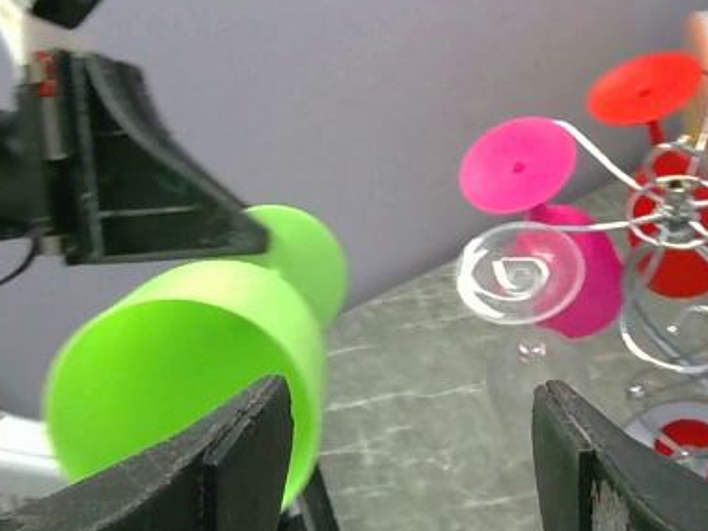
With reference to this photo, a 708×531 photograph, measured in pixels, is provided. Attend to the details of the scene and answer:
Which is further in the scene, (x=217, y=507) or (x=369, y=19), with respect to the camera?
(x=369, y=19)

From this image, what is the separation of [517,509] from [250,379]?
0.491m

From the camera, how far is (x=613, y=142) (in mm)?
913

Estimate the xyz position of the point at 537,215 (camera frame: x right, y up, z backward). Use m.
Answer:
(0.126, 0.034, -0.493)

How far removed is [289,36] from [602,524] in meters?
0.690

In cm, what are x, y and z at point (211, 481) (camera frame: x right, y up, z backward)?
(-1.9, -2.9, -10.0)

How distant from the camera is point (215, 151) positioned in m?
0.771

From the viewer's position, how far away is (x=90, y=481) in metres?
0.095

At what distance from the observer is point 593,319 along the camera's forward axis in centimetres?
54.2

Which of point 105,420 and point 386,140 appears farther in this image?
point 386,140

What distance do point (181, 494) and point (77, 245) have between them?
0.294m

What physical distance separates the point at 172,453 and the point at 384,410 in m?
0.691

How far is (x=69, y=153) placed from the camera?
35.2cm

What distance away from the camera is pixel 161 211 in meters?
0.360

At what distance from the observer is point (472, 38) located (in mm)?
776

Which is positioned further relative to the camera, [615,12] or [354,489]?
[615,12]

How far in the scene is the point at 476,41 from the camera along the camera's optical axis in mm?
780

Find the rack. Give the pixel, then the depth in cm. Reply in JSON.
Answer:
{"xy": [673, 215], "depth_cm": 39.6}
